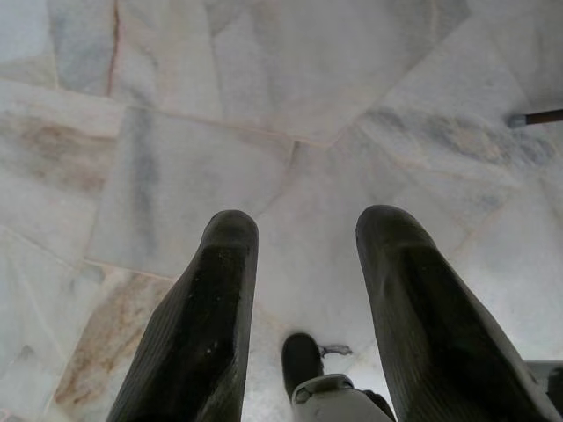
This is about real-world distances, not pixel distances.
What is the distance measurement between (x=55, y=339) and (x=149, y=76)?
53.2 centimetres

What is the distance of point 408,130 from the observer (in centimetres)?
71.4

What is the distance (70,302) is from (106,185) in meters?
0.226

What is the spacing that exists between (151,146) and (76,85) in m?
0.208

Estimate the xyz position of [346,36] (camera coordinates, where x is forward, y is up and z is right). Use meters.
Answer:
(0.757, 0.372, 0.130)

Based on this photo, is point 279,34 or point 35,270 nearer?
point 35,270

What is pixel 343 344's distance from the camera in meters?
0.652

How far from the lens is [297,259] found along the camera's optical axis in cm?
67.2

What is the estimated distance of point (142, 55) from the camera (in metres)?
0.730

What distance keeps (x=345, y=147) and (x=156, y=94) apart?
39.4 centimetres

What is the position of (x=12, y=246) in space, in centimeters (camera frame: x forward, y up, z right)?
(66.8, -6.6, -51.3)

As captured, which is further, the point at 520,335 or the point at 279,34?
the point at 279,34

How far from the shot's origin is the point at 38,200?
0.682 meters

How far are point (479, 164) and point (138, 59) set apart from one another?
0.721 metres

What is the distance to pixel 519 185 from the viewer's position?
0.701m

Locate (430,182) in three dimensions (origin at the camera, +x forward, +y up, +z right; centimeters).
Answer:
(69.8, 5.7, 28.4)

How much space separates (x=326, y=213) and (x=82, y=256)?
46.7 cm

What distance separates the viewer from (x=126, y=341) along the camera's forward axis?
2.127 ft

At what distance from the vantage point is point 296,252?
2.211ft

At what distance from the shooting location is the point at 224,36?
29.16 inches
